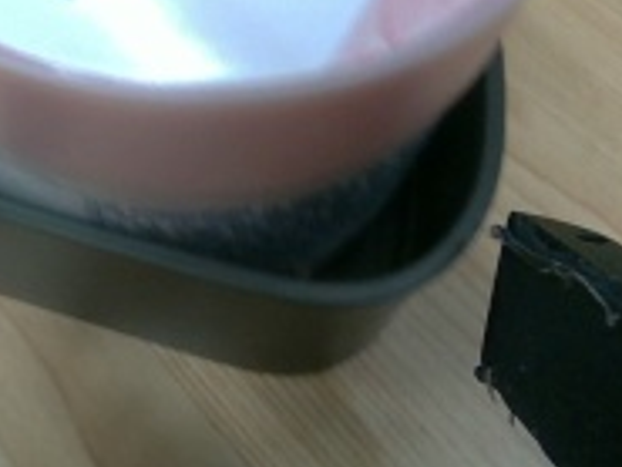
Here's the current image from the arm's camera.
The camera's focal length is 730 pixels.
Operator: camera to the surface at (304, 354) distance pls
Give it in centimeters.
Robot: 12.2
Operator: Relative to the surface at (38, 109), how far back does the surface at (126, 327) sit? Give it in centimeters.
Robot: 5.2
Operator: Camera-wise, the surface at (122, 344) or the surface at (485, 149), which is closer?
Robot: surface at (485, 149)
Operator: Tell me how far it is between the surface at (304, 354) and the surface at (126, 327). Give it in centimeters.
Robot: 3.2
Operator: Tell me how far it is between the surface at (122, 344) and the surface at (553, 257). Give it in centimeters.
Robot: 7.6
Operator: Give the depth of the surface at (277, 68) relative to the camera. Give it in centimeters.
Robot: 7.5
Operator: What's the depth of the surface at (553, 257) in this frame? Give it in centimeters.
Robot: 9.0
